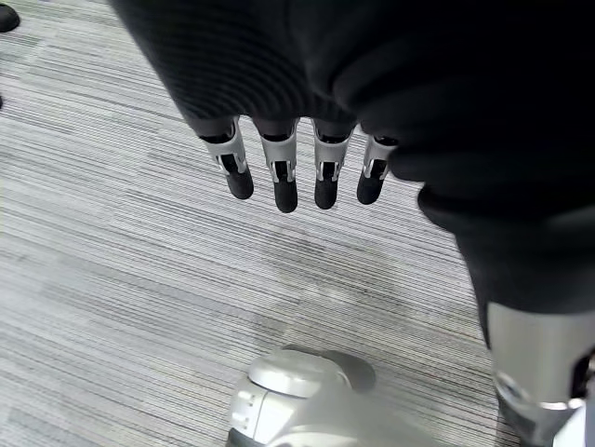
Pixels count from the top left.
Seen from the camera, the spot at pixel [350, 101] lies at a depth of 67 millimetres.
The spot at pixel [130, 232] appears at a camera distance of 542 millimetres.
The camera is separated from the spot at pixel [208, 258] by 524 millimetres.
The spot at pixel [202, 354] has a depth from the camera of 477 millimetres.
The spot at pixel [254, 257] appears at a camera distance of 522 millimetres.
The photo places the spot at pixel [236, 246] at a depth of 529 millimetres.
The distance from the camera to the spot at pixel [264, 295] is 501 millimetres.
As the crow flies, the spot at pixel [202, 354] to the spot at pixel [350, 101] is 497 millimetres.
